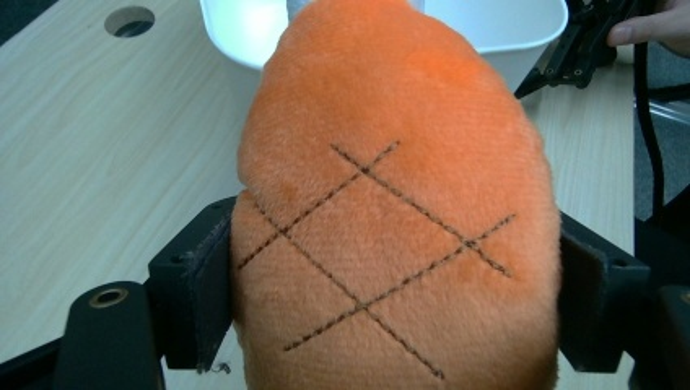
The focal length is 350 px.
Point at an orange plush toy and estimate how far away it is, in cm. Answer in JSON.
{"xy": [396, 270], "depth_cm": 6.3}
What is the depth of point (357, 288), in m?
0.063
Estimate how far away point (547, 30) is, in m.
0.191
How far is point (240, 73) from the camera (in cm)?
15.4
